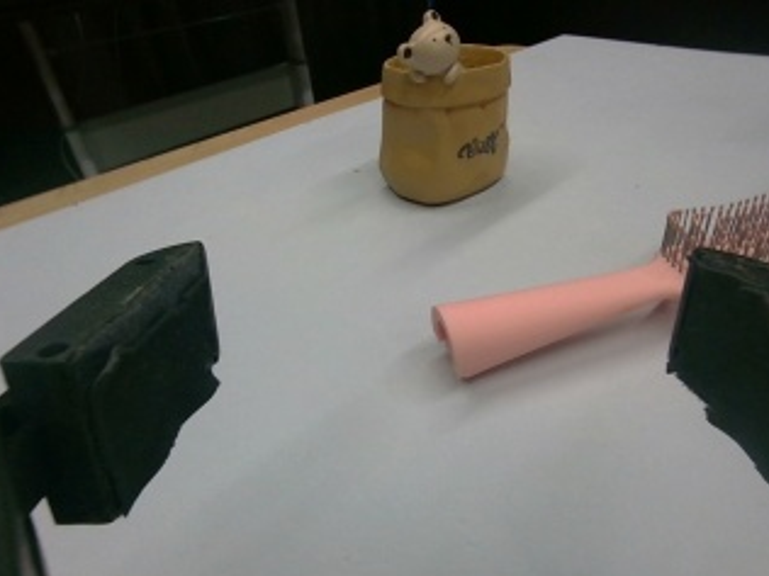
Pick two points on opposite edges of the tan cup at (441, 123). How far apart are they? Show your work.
Actual span: about 7.4 cm
Edges: (384, 122), (505, 125)
Span in pixels = sqrt((505 - 384)^2 + (125 - 122)^2) = 121 px
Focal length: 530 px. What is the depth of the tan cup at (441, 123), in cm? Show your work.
Distance = focal length * actual span / span in pixels = 530 * 7.4 / 121 = 32.4 cm
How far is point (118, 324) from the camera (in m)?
0.069
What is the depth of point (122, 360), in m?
0.068
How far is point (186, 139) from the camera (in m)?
1.695
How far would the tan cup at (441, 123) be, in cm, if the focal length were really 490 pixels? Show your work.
Distance = focal length * actual span / span in pixels = 490 * 7.4 / 121 = 30.0 cm
